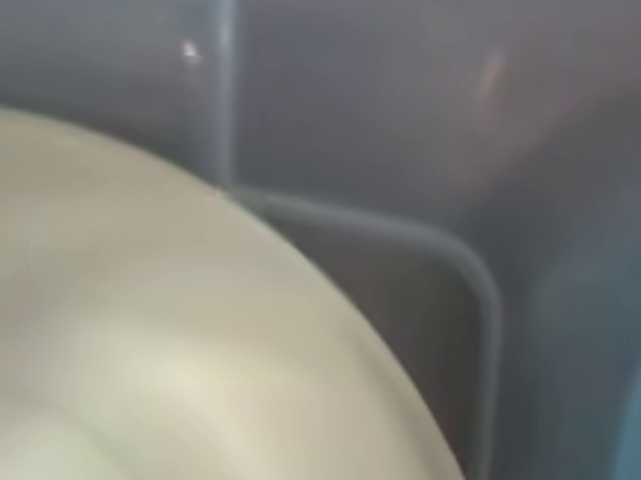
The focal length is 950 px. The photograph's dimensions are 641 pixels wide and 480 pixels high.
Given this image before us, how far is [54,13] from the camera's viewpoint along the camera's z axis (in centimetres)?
17.8

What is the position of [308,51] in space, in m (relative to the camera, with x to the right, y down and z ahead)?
(-0.002, -0.037, 0.182)

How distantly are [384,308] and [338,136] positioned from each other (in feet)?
0.162

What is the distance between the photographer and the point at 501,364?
23.8cm

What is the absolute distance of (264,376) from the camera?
0.589ft

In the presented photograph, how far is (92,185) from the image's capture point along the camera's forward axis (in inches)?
7.05

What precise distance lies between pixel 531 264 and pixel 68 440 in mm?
123

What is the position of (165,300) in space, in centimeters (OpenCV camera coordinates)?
(-3.0, 1.1, 18.2)

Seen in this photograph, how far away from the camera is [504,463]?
23.0 cm

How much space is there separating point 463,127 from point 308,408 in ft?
0.222

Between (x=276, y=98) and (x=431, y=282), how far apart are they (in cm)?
6.9

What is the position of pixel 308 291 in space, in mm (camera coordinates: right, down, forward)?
(-2, 9, 177)

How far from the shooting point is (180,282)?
18.1 cm

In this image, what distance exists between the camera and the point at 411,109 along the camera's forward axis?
7.80 inches

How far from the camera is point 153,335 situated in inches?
7.22

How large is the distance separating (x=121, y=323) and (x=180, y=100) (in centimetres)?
5.1

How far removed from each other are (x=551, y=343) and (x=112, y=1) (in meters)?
0.137

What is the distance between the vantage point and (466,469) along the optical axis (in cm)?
22.7
